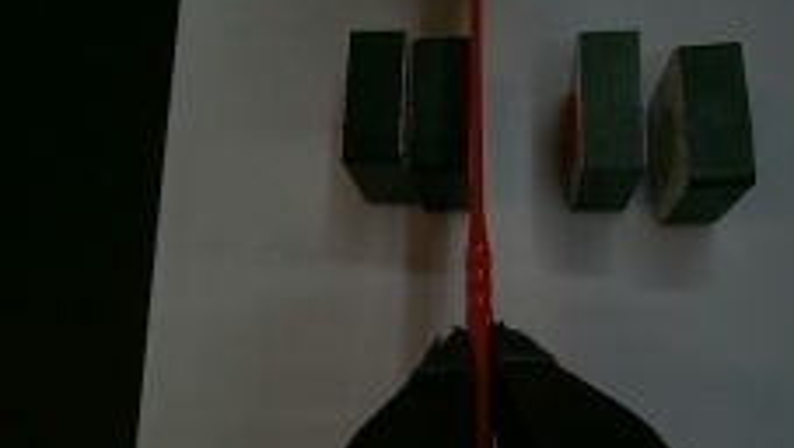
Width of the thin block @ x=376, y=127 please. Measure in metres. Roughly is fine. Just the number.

0.02

